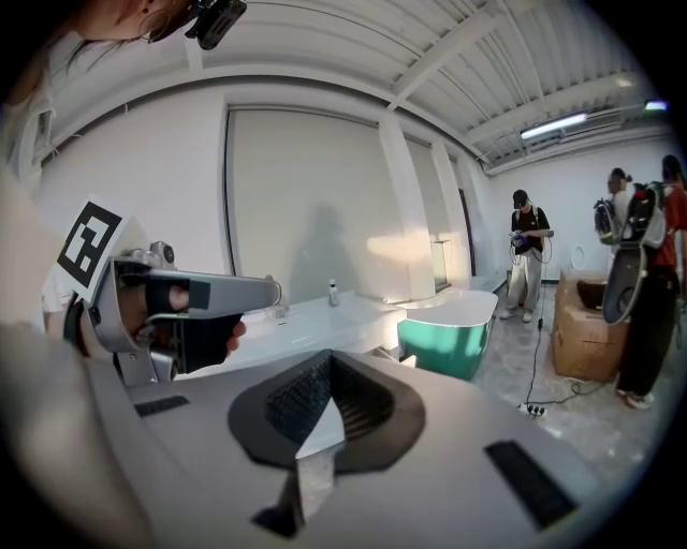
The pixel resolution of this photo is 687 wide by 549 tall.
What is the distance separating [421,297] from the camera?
1.523 m

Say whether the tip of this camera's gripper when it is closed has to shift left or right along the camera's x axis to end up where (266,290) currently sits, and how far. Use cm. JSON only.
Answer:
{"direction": "left", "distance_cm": 5.2}

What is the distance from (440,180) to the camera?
1.841 meters

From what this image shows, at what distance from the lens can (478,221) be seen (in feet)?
6.783

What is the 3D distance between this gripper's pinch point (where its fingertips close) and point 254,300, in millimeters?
68

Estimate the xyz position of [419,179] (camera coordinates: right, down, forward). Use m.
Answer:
(0.981, -1.152, 1.680)

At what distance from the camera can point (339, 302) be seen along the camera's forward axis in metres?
0.988

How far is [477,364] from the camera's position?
0.733 m

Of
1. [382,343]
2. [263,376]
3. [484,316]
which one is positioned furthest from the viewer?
[484,316]

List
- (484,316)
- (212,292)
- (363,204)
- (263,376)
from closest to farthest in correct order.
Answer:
(263,376)
(212,292)
(484,316)
(363,204)

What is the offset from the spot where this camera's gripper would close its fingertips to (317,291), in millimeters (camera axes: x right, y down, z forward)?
(-148, 70, 1079)

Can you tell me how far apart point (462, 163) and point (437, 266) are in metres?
1.936

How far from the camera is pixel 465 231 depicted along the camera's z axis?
1.771 meters

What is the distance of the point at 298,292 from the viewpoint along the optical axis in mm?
1132

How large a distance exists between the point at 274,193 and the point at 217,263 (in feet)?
2.062

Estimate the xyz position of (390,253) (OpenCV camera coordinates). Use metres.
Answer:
(0.487, -0.196, 1.468)

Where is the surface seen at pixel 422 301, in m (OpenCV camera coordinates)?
(0.790, 0.257, 1.408)

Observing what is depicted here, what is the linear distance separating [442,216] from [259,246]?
2.145 meters

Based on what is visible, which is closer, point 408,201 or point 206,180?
point 206,180

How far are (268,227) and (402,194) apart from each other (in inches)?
50.79

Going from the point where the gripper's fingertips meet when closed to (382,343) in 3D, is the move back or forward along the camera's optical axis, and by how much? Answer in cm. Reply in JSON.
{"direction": "forward", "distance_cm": 55.8}

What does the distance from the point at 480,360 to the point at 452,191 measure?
2.052m

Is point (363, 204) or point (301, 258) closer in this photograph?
point (301, 258)

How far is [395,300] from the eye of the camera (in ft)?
4.900

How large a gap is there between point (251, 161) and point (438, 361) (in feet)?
5.926

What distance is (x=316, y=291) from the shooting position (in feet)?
3.877

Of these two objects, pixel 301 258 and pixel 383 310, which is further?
pixel 301 258
